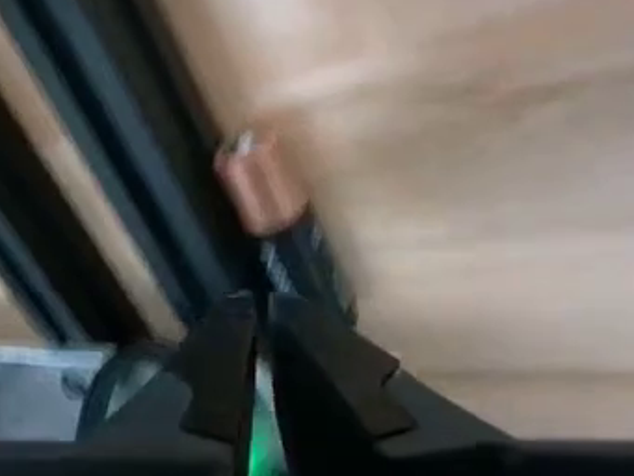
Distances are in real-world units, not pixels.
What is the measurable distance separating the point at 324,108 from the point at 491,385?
7.7 centimetres

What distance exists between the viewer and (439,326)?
14.2 cm

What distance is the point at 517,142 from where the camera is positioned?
0.11 metres

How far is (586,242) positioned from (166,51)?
85 mm

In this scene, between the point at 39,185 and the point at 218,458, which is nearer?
the point at 218,458

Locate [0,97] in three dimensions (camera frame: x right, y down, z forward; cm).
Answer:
(-7.4, -3.3, 13.1)

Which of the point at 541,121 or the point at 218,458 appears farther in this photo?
the point at 541,121

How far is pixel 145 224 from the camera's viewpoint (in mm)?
119

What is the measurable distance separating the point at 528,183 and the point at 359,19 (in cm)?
4.2

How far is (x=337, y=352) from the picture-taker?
0.08 metres

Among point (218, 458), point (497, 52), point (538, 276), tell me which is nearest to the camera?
point (218, 458)

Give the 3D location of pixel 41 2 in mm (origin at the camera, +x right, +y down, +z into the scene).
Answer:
(-47, -40, 95)

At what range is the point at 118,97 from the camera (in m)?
0.10

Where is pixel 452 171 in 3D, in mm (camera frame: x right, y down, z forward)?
(24, -12, 117)

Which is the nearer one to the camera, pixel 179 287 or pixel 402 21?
pixel 402 21

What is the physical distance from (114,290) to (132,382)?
25 mm

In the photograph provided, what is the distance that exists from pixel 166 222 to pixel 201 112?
0.02 metres

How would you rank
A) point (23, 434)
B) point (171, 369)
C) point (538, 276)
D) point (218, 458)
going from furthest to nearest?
point (23, 434) > point (538, 276) > point (171, 369) > point (218, 458)

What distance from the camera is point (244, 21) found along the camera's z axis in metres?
0.11

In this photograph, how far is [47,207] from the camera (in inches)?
5.57

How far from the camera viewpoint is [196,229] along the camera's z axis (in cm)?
11.9

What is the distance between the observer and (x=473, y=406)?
0.15 m

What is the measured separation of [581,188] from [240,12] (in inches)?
2.65
